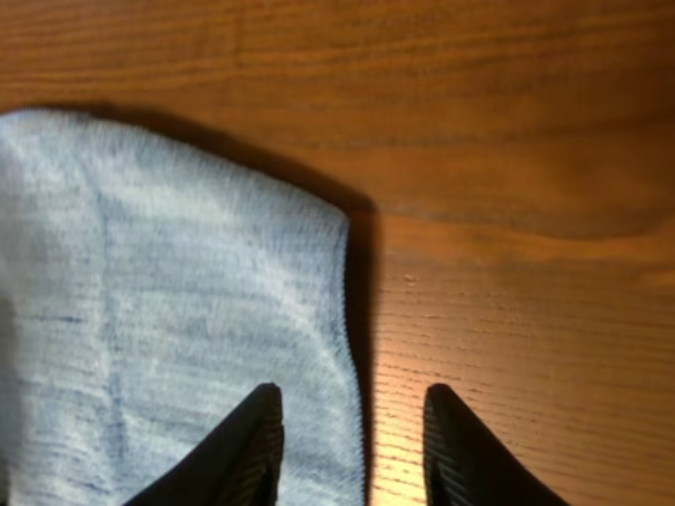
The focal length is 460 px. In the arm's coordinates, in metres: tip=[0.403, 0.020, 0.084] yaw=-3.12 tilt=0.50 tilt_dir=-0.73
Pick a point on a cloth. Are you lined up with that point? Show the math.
Cloth: at (152, 260)
Where the gripper would land: (439, 318)
Error right in the image ≈ -0.148 m
Error up in the image ≈ 0.016 m
Image right, in the arm's axes = (cos(yaw), sin(yaw)) = (cos(-3.12), sin(-3.12)) = (-1.000, -0.022)
Image up, in the arm's axes = (-sin(yaw), cos(yaw)) = (0.022, -1.000)
Move = error right × image right + error up × image up = -0.148 × (-1.000, -0.022) + 0.016 × (0.022, -1.000) = (0.148, -0.013) m
New position = tip + move = (0.403, 0.020) + (0.148, -0.013) = (0.551, 0.007) m
Length of the move = √(0.148² + (-0.013)²) = 0.149 m
Lined up (within 0.02 m)? 0.149 ≥ 0.02, so no
